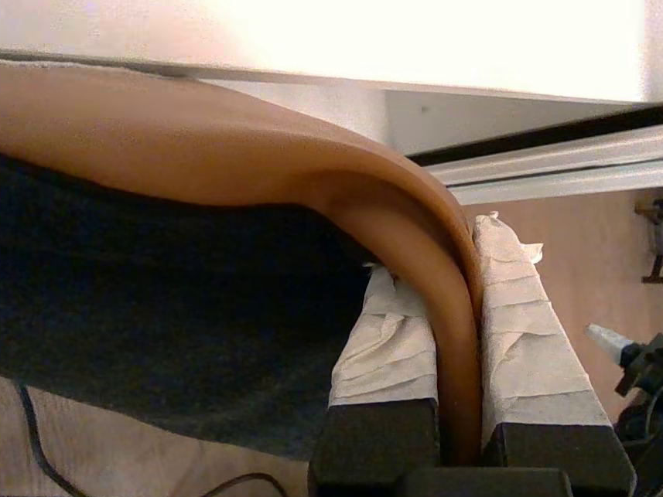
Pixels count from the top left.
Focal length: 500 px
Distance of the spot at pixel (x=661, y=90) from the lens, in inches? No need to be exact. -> 21 inches
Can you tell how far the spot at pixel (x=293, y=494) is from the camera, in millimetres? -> 851 millimetres
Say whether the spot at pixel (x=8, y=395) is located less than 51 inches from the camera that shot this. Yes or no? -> Yes
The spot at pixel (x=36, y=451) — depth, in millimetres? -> 650 millimetres
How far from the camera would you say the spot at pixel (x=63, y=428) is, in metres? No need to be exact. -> 0.67 metres
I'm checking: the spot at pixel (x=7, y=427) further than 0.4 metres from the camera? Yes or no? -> Yes
